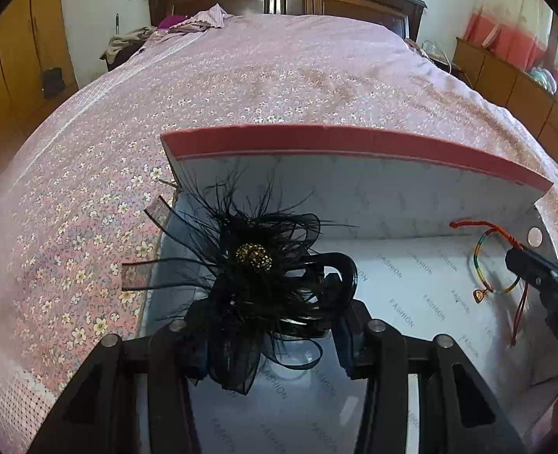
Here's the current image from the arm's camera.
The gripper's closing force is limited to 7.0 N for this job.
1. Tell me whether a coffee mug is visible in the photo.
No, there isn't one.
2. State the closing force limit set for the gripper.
The closing force limit is 7.0 N.
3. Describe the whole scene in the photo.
An open, pale-lined box with a pinkish-red rim sits on a bed with a floral cover. Black gripper fingers are at a black, feathery ornament with a gold beaded center, and a thin colored cord loop lies at the right side of the box. Wooden furniture and some fabric are visible in the background.
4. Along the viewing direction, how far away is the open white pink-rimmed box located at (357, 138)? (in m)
0.096 meters
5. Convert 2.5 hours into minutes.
2.5 hours is 150 minutes.
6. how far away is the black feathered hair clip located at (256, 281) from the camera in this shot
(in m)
0.089 meters
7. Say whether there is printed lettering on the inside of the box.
Yes, there is.
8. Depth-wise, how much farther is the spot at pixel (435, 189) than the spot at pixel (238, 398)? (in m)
0.026 meters
